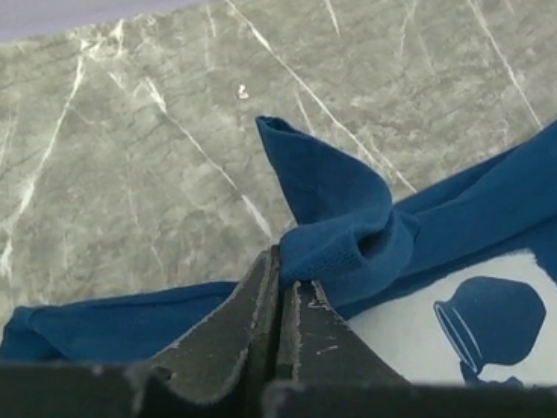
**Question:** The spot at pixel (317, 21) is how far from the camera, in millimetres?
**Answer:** Around 478 millimetres

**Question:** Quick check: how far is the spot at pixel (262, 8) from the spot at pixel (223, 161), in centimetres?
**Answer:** Around 15.4 centimetres

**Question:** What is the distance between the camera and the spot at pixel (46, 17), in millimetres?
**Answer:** Around 409 millimetres

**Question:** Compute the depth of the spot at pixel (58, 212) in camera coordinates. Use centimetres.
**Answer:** Around 34.8 centimetres

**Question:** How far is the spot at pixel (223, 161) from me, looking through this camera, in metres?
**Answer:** Around 0.390 metres

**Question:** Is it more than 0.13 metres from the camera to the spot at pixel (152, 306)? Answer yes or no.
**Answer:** Yes

